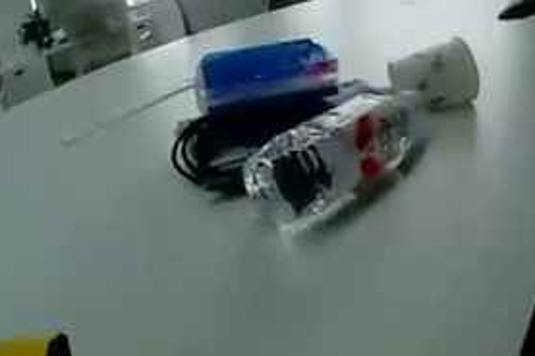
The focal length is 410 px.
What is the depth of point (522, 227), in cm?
23.8
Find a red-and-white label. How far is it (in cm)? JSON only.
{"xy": [333, 157], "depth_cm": 27.8}
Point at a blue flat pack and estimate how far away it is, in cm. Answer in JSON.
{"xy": [265, 72], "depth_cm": 40.0}
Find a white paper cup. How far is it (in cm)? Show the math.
Location: (437, 72)
Edge pixels: (424, 51), (446, 109)
Size in the image = √((446 − 424)² + (109 − 51)²) = 62 px
True size ≈ 6.6 cm
Distance = focal length × true size ÷ size in the image = 410 × 6.6 ÷ 62 = 43.6 cm
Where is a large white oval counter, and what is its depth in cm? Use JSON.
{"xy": [91, 238], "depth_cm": 29.4}
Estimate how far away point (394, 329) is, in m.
0.187
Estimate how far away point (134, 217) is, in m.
0.316
